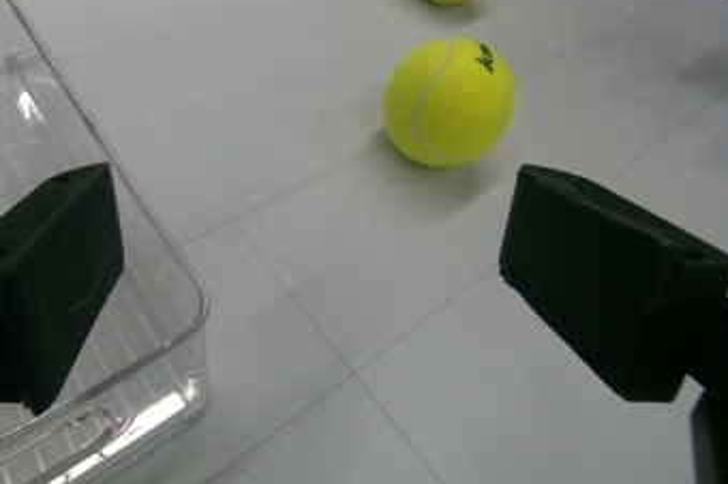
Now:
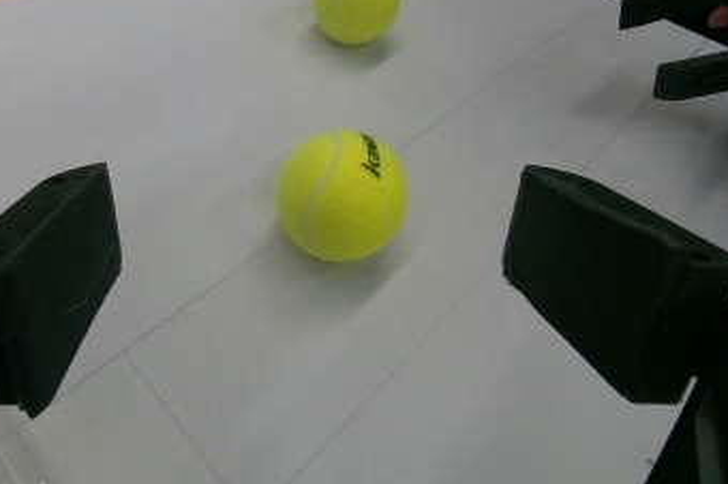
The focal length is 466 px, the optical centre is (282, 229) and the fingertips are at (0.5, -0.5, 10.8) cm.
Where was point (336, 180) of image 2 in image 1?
[451, 70]
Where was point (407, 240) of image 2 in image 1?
[502, 163]
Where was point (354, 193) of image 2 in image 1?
[468, 82]
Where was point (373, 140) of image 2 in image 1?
[485, 46]
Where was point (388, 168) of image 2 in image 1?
[500, 67]
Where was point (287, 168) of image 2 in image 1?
[399, 66]
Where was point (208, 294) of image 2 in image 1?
[312, 184]
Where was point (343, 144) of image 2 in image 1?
[457, 42]
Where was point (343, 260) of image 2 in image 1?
[445, 163]
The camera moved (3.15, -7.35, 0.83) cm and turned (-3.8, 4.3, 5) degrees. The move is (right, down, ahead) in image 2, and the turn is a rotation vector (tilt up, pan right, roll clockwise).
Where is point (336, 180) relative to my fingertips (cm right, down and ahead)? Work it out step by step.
In image 1: (451, 70)
Lens distortion: small
Corrected for the turn = (451, 70) rotated by (3.8, -4.3, -5) degrees = (401, 26)
Disparity in y = 26 − 180 = -154 px
Pixels from centre = 26 − 229 = -203 px
Depth = (focal length × move down − pixels from centre × move ahead) / disparity = (466 × (-7.35) − (-203) × 0.83) / (-154) = (-3425.1 − (-168.49)) / (-154) = -3256.61 / (-154) = 21.1 cm
Right of the camera = (x − centre x) × depth / focal length = (336 − 282) × 21.1 / 466 = 2.4 cm
Down from the camera = (y − centre y) × depth / focal length = (180 − 229) × 21.1 / 466 = -2.2 cm
From the fingertips = (right, down, depth) − fingertips = (2.4, -2.2, 21.1) − (0.5, -0.5, 10.8) = (1.9, -1.7, 10.3) cm
Would the fingertips close on that exact spot? no
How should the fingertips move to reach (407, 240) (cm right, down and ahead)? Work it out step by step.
In image 1: (502, 163)
Lens distortion: small
Corrected for the turn = (502, 163) rotated by (3.8, -4.3, -5) degrees = (455, 117)
Disparity in y = 117 − 240 = -123 px
Pixels from centre = 117 − 229 = -112 px
Depth = (focal length × move down − pixels from centre × move ahead) / disparity = (466 × (-7.35) − (-112) × 0.83) / (-123) = (-3425.1 − (-92.96)) / (-123) = -3332.14 / (-123) = 27.1 cm
Right of the camera = (x − centre x) × depth / focal length = (407 − 282) × 27.1 / 466 = 7.3 cm
Down from the camera = (y − centre y) × depth / focal length = (240 − 229) × 27.1 / 466 = 0.6 cm
From the fingertips = (right, down, depth) − fingertips = (7.3, 0.6, 27.1) − (0.5, -0.5, 10.8) = (6.8, 1.1, 16.3) cm
Would the fingertips close on that exact spot? no
